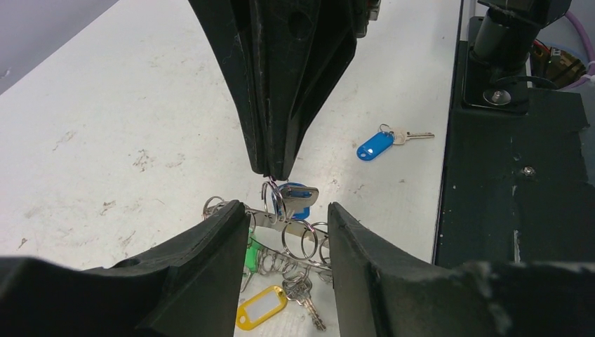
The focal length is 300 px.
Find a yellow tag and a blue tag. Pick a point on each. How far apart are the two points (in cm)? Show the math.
Yellow tag: pixel (267, 303), depth: about 26.6 cm
Blue tag: pixel (379, 143), depth: about 34.7 cm
Difference across the image: about 19.1 cm
Depth difference = 34.7 - 26.6 = 8.1 cm
Straight-line distance = sqrt(difference across the image^2 + depth difference^2) = sqrt(19.1^2 + 8.1^2) = 20.7 cm
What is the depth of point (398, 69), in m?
0.42
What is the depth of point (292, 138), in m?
0.14
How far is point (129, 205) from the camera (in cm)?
34.7
